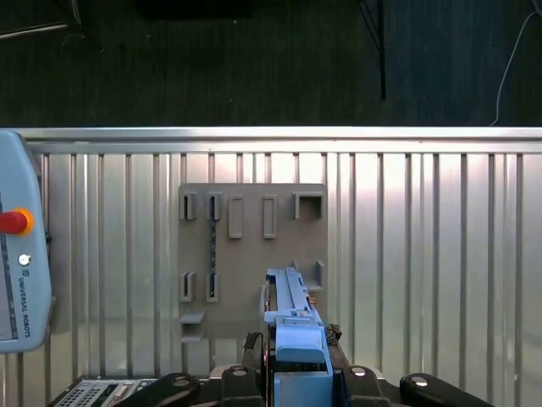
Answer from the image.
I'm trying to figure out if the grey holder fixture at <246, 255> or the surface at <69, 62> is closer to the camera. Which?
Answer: grey holder fixture at <246, 255>
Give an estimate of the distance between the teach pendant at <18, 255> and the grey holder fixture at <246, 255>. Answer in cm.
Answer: 29.8
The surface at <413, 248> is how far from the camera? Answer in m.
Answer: 0.473
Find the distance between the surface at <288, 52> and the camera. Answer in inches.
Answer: 50.5
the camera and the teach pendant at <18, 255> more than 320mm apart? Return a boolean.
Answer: true
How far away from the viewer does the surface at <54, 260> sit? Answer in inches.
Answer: 18.7
